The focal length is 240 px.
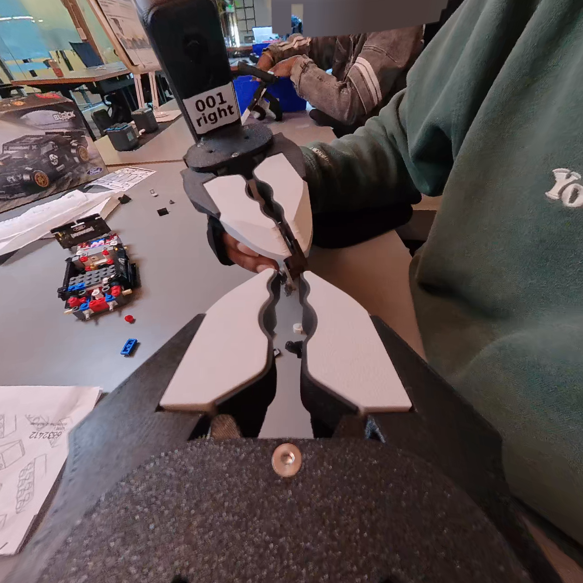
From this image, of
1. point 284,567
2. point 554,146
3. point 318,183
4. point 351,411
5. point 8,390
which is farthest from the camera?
point 318,183

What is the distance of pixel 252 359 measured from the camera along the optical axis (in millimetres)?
75

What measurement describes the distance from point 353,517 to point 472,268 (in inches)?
8.31

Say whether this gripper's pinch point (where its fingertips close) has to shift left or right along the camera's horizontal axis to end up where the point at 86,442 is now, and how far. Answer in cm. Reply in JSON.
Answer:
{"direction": "left", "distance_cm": 4.5}

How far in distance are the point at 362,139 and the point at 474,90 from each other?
0.446ft

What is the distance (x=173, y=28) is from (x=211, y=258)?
0.729ft

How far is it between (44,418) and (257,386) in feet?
0.76

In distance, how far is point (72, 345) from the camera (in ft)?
0.80

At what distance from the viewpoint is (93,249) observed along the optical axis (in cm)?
31.9

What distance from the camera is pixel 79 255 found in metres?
0.31

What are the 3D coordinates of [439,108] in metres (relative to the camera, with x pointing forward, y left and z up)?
(0.231, -0.139, 0.173)

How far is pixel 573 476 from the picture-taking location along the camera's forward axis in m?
0.12

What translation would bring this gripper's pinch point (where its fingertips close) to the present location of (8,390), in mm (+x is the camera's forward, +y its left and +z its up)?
(58, 232, -91)

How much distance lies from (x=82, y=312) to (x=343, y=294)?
291mm

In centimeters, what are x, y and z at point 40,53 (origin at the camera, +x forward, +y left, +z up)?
(393.0, 403.7, 382.8)

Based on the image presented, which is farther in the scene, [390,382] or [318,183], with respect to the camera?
[318,183]

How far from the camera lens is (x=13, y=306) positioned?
0.29m

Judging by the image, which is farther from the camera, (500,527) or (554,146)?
(554,146)

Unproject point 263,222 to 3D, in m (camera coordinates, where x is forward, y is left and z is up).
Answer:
(0.144, 0.017, 0.040)

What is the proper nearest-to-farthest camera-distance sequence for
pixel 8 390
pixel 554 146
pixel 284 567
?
pixel 284 567 → pixel 554 146 → pixel 8 390

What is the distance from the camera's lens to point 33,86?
7.373 ft

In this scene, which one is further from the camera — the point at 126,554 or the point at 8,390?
the point at 8,390

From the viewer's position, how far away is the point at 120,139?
66.9 centimetres

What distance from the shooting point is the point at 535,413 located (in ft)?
0.44

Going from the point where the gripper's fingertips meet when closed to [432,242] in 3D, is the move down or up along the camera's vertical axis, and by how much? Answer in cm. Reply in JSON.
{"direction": "up", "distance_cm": 3.7}

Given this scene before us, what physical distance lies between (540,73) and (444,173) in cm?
14.1

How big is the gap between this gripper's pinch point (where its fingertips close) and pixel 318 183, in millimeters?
204
